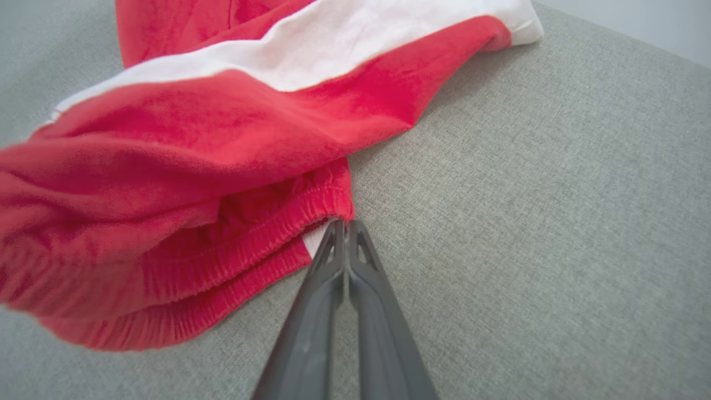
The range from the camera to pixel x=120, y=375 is 4.2in.
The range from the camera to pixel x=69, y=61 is 8.0in.
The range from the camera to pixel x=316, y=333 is 2.4in.
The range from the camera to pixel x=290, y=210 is 4.3in.
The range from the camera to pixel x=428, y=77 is 4.9in.
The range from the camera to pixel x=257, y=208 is 4.3in.
